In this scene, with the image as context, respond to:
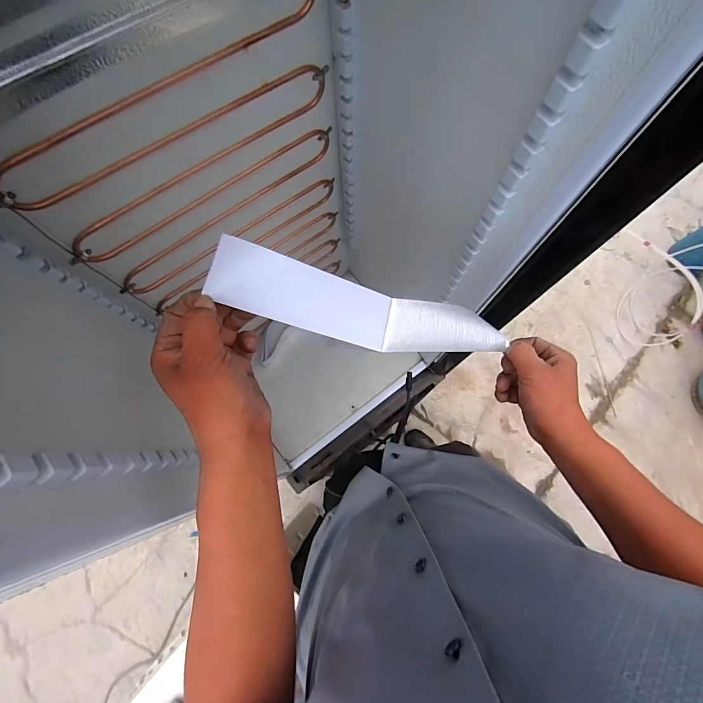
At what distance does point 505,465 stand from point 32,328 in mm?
1477

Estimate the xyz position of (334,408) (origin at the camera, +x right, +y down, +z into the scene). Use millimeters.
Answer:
(-53, 176, 1142)

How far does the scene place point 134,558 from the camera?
1.418m

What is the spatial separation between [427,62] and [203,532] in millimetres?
616

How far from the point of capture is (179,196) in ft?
1.897

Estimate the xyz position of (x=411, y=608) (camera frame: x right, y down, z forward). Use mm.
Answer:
(41, 177, 258)

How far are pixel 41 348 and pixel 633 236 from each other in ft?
6.755

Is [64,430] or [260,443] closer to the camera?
[260,443]

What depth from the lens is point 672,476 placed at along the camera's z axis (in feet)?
4.655

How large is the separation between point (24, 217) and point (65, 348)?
0.174m

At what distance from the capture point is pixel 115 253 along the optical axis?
0.590 meters

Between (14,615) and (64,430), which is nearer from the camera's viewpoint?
(64,430)

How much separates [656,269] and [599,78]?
1744 mm

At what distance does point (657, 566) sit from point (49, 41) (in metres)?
0.758

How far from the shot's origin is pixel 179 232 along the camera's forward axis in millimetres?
627

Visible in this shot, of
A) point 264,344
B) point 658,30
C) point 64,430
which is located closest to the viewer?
point 658,30

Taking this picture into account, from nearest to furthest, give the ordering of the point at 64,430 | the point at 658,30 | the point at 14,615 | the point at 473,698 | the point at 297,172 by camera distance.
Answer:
the point at 473,698
the point at 658,30
the point at 64,430
the point at 297,172
the point at 14,615

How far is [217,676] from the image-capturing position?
28.6 cm

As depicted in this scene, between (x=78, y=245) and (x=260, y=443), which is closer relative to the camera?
(x=260, y=443)

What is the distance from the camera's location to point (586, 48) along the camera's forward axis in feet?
0.884

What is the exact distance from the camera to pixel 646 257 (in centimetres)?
162.6

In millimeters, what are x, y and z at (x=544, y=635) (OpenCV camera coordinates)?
(103, 152, 200)

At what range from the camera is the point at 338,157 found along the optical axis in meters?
0.744
